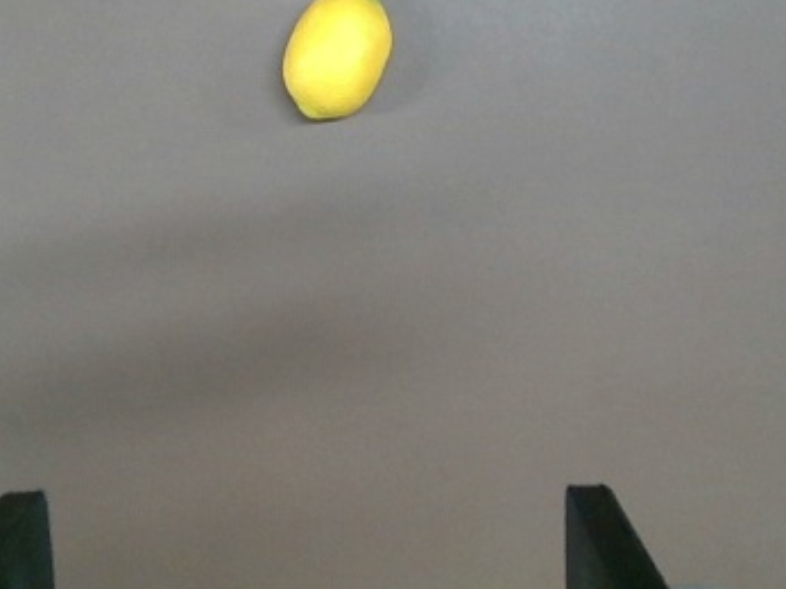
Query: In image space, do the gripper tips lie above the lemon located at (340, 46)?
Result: No.
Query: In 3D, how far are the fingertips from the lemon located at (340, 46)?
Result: 0.394 m.
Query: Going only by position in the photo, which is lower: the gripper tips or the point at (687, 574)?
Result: The point at (687, 574).
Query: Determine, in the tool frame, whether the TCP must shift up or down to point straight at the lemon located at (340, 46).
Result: Up.
